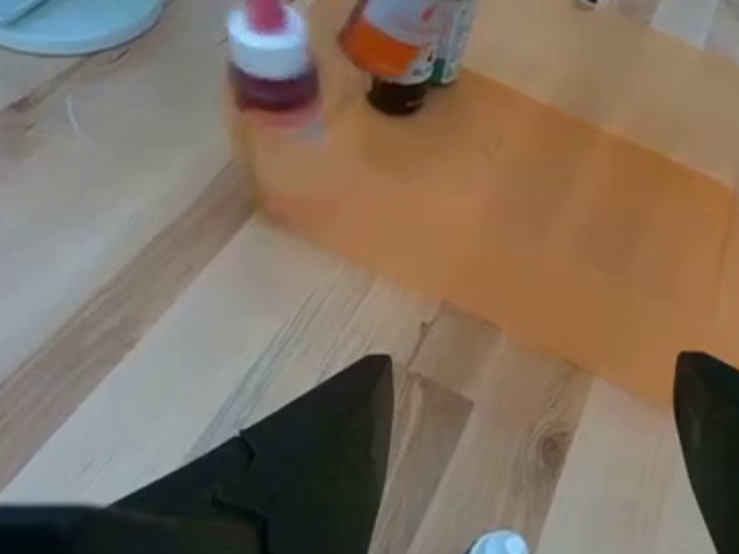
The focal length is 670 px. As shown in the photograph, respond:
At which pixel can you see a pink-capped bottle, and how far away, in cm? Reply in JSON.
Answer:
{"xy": [271, 64], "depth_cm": 25.8}

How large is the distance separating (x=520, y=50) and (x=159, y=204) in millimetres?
220

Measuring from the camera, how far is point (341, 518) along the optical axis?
3.22 inches

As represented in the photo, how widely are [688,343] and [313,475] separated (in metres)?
0.22

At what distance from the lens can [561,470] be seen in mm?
263

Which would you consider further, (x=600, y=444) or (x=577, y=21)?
(x=577, y=21)

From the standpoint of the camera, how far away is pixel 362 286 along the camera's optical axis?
1.010 feet

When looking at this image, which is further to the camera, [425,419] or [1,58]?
[1,58]

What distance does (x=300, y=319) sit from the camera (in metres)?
0.29

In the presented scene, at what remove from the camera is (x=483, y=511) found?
0.25 meters

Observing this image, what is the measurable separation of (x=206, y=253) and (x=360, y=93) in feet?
0.45

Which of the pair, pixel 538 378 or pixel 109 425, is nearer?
pixel 109 425

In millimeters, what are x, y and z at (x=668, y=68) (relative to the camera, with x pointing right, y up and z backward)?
(167, 117, -350)

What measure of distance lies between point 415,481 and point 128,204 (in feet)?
0.59

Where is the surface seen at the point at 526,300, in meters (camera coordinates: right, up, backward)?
(0.067, -0.010, -0.276)

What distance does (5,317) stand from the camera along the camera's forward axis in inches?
11.15

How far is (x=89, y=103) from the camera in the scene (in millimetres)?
357

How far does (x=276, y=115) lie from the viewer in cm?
27.1
